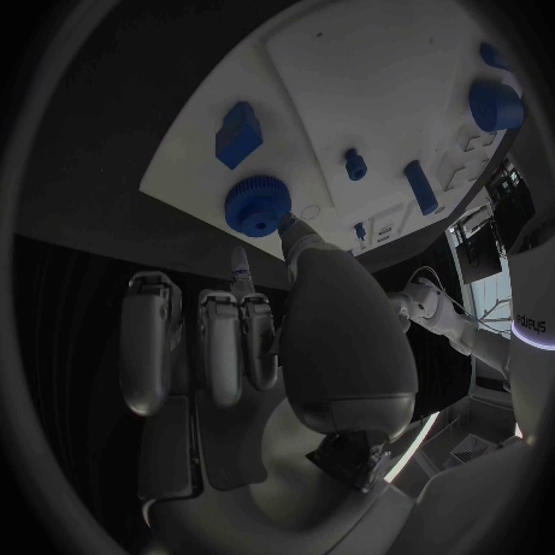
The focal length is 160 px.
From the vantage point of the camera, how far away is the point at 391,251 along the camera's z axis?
417 mm

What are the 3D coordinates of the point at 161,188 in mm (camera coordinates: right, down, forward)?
(-89, -54, 97)

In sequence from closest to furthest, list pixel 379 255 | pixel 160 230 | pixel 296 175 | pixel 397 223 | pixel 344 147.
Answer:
pixel 344 147 < pixel 296 175 < pixel 160 230 < pixel 397 223 < pixel 379 255

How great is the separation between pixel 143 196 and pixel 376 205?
0.257 m

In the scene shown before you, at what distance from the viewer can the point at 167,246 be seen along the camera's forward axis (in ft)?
0.568

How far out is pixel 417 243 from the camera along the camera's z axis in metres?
0.411

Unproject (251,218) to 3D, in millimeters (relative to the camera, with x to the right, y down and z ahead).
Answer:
(-21, -38, 125)

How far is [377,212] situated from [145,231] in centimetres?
29.8

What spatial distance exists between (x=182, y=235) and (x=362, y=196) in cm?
19.8

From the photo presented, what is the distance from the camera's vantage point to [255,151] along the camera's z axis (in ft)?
0.313

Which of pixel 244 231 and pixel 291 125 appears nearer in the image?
pixel 291 125

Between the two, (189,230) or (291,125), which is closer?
(291,125)

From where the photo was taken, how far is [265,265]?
30.5 centimetres

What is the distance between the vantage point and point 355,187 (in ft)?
0.412

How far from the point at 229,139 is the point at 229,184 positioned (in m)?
0.057

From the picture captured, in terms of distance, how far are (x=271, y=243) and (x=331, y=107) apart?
0.166 metres

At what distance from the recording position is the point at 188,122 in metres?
0.066

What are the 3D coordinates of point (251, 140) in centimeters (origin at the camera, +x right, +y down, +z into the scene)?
(-1.2, -5.0, 6.3)

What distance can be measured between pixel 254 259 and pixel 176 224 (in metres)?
0.142

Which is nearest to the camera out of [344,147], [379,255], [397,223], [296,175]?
[344,147]

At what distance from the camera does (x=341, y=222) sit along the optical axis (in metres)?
0.206

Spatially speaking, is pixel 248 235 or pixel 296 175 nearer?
pixel 296 175

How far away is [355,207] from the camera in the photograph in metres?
0.156
